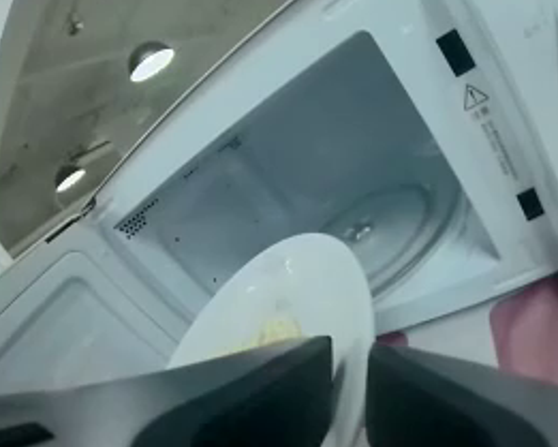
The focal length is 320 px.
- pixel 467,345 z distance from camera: 20.9 cm
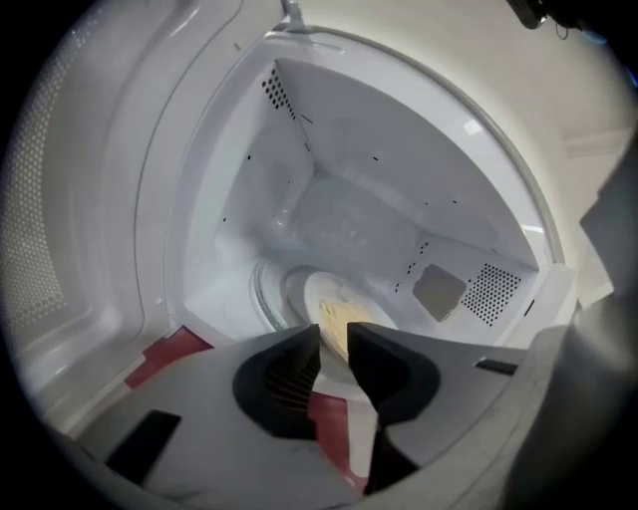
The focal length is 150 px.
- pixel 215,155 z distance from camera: 6.3 cm
